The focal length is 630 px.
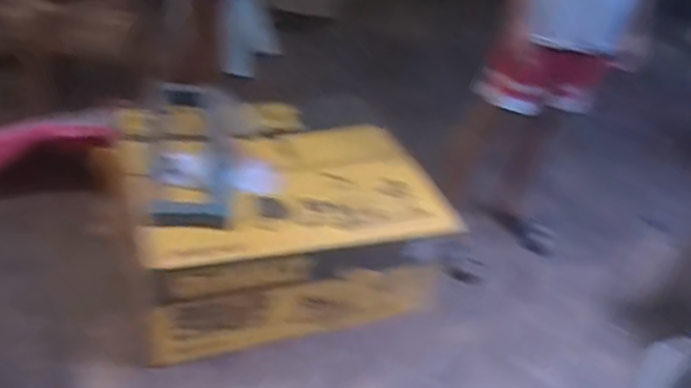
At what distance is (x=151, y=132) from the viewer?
2.035m

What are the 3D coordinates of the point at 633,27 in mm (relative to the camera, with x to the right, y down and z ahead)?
(874, -505, 1922)

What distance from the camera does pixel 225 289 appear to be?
1615 millimetres

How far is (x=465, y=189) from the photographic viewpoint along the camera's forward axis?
237.6 cm

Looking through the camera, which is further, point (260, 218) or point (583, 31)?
point (583, 31)

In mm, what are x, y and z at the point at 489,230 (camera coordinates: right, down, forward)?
(537, 138, 2366)

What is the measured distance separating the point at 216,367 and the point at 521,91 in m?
1.262

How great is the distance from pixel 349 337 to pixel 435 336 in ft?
0.932

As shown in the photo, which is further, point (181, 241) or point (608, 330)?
point (608, 330)

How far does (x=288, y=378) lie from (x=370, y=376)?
0.828 feet

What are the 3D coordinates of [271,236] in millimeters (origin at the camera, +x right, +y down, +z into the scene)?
(-194, 110, 1653)

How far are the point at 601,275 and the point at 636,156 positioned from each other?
1.587ft

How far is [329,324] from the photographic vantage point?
1781mm

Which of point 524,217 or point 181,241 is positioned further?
point 524,217

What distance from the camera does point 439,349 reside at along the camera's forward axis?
196.1 cm

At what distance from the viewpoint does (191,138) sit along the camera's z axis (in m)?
1.963

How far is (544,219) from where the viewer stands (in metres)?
2.381

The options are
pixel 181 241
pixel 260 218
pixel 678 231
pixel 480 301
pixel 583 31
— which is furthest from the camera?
pixel 678 231

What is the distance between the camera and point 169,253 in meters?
1.499

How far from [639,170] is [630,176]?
0.159ft

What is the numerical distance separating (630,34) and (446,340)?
3.606ft

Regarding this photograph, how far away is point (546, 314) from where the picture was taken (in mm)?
2261

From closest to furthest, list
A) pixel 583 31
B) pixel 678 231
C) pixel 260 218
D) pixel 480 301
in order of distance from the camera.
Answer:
pixel 260 218
pixel 583 31
pixel 480 301
pixel 678 231
